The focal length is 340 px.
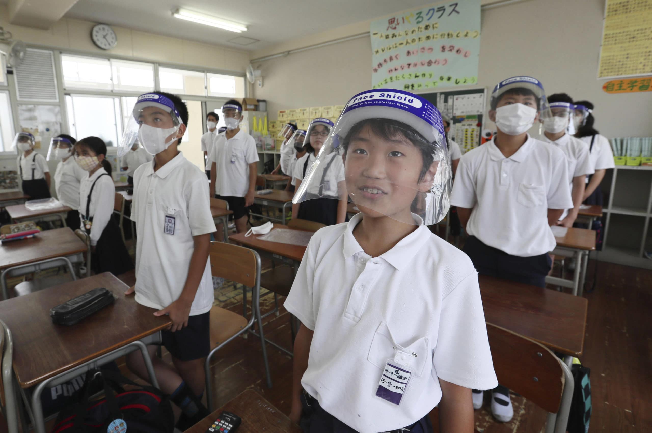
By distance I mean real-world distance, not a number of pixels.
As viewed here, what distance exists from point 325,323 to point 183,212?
900 mm

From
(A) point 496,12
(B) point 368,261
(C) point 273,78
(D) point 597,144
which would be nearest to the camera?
(B) point 368,261

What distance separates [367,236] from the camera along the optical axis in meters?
0.78

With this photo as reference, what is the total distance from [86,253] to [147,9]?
14.3 ft

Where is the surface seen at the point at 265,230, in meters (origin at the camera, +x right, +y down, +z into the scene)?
(-0.42, 0.10, 2.36)

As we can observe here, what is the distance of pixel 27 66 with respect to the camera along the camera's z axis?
5.06 m

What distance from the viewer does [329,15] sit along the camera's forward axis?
5305 mm

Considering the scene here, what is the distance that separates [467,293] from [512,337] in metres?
0.43

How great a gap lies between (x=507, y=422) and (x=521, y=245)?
847mm

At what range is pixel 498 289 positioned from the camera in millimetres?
1507

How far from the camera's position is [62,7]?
429 cm

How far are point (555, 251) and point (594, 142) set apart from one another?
1728 millimetres

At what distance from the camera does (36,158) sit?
480cm

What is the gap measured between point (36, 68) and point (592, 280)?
7.76 m

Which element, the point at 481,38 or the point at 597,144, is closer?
the point at 597,144

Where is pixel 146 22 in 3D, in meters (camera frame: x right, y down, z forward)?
(-2.93, -3.19, 5.55)

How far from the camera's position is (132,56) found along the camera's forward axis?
19.5ft

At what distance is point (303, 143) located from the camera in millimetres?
3910

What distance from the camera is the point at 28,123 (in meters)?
5.21

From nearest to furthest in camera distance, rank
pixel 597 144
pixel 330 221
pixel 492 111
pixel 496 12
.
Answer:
pixel 492 111, pixel 330 221, pixel 597 144, pixel 496 12

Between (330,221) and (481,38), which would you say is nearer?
(330,221)

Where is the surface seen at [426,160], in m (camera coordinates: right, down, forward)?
(0.20, -0.11, 0.66)

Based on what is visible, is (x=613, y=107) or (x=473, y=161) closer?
(x=473, y=161)
